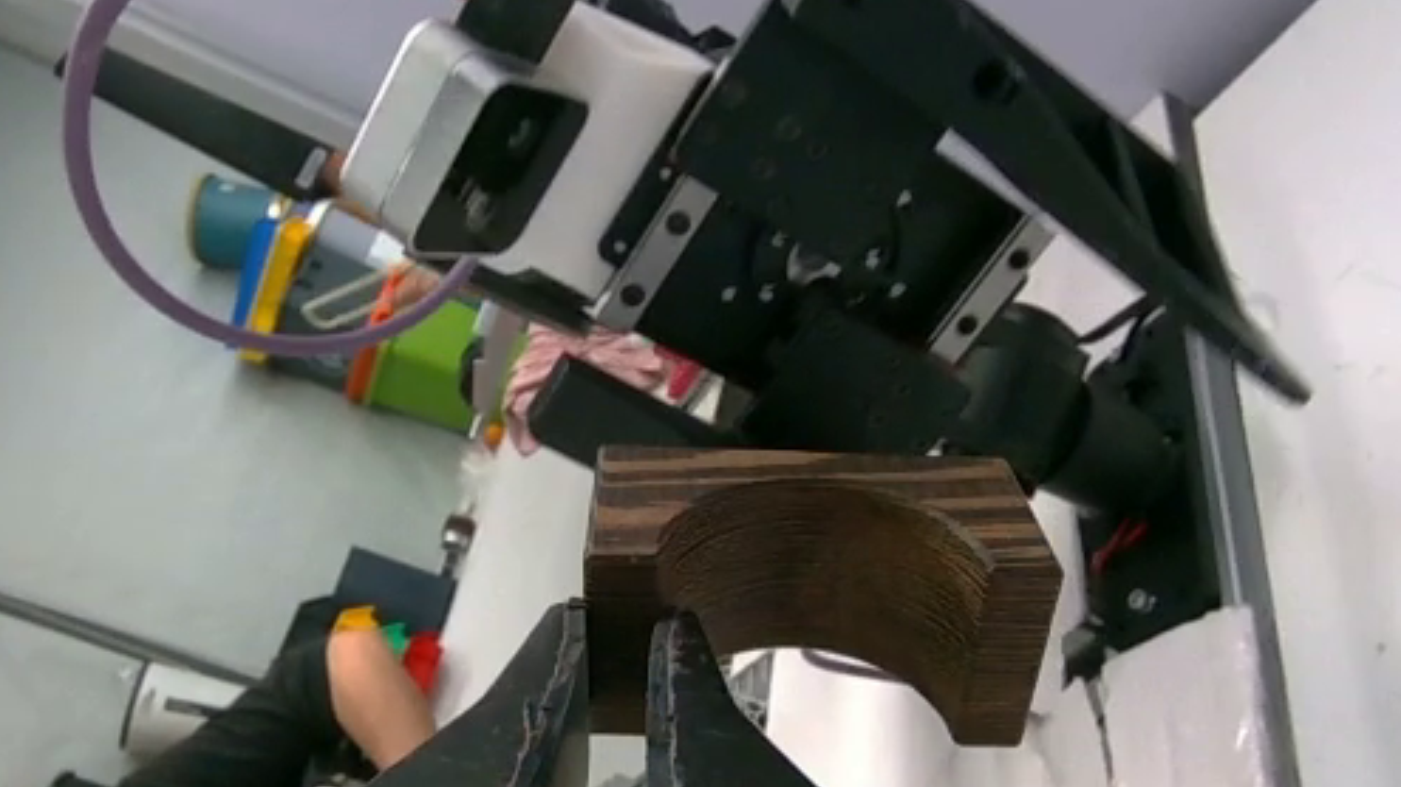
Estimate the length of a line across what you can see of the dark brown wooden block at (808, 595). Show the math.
Actual size ≈ 5.9 cm
Opposite edges: (588, 588), (1055, 603)
Apparent size = √((1055 - 588)² + (603 - 588)²) = 467 px
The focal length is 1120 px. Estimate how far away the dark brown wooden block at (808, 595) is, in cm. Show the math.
Distance = focal length · actual size / apparent size = 1120 · 5.9 / 467 = 14.1 cm
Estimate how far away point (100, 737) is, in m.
2.772
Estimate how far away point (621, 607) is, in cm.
13.9
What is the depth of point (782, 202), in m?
0.247
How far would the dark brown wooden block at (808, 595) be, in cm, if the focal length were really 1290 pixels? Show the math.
Distance = focal length · actual size / apparent size = 1290 · 5.9 / 467 = 16.3 cm
